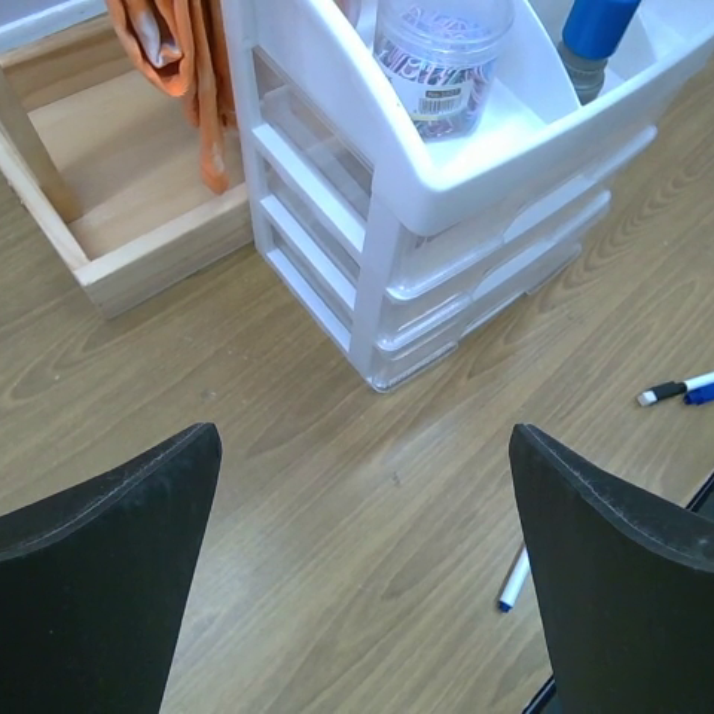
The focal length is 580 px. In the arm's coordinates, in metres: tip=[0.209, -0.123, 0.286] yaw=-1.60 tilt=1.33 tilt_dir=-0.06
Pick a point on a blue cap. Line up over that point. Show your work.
Blue cap: pixel (583, 33)
Where the gripper would land: (333, 567)
Offset right in the picture ≈ 0.099 m
Offset up in the picture ≈ 0.204 m
Picture right, in the arm's axes = (cos(yaw), sin(yaw)) = (cos(-1.60), sin(-1.60)) = (-0.029, -1.000)
Picture up, in the arm's axes = (-sin(yaw), cos(yaw)) = (1.000, -0.029)
Move = offset right × picture right + offset up × picture up = 0.099 × (-0.029, -1.000) + 0.204 × (1.000, -0.029) = (0.201, -0.105) m
New position = tip + move = (0.209, -0.123) + (0.201, -0.105) = (0.410, -0.228) m
Length of the move = √(0.201² + (-0.105)²) = 0.227 m
Lined up to begin with (within 0.02 m)? 0.227 ≥ 0.02, so no
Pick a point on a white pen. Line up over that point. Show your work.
White pen: pixel (667, 390)
Where the gripper would land: (333, 567)
Offset right in the picture ≈ 0.260 m
Offset up in the picture ≈ 0.135 m
Picture right, in the arm's axes = (cos(yaw), sin(yaw)) = (cos(-1.60), sin(-1.60)) = (-0.029, -1.000)
Picture up, in the arm's axes = (-sin(yaw), cos(yaw)) = (1.000, -0.029)
Move = offset right × picture right + offset up × picture up = 0.260 × (-0.029, -1.000) + 0.135 × (1.000, -0.029) = (0.127, -0.264) m
New position = tip + move = (0.209, -0.123) + (0.127, -0.264) = (0.336, -0.387) m
Length of the move = √(0.127² + (-0.264)²) = 0.293 m
Lined up to begin with (within 0.02 m)? 0.293 ≥ 0.02, so no
